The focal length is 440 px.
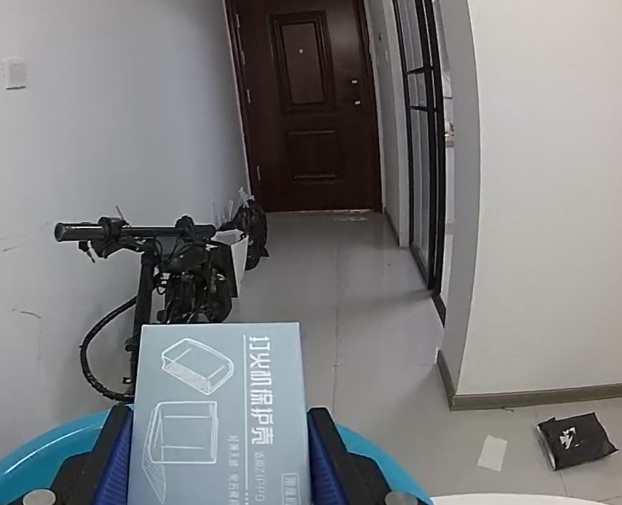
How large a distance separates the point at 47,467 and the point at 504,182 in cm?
128.9

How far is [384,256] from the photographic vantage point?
2.98 metres

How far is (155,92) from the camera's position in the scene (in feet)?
6.33

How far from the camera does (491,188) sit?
4.008 feet

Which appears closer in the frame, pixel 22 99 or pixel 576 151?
pixel 22 99

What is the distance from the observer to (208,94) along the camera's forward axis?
9.220 feet

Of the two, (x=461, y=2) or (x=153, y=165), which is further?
(x=153, y=165)

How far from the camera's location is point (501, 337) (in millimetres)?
1385

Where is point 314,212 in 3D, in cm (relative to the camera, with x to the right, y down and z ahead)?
(4.2, -36.9, 406.9)

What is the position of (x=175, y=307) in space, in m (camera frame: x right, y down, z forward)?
(-0.448, 0.181, 1.388)

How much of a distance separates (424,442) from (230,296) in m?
1.32

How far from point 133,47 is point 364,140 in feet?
8.00

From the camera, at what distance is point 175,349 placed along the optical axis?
113 mm

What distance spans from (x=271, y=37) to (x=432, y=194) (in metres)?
2.18

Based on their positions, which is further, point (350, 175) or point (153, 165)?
point (350, 175)

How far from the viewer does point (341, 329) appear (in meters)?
2.08

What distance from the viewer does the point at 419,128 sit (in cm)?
248.7

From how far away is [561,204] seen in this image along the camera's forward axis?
1211 millimetres

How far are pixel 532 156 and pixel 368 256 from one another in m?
1.88

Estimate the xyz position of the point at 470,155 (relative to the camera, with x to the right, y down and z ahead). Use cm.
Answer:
(50.6, -30.5, 128.4)

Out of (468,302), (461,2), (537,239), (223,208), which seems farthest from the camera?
(223,208)

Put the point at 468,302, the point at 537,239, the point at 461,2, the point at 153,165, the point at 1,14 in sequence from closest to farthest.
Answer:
the point at 1,14
the point at 461,2
the point at 537,239
the point at 468,302
the point at 153,165

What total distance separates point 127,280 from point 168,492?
1655 mm
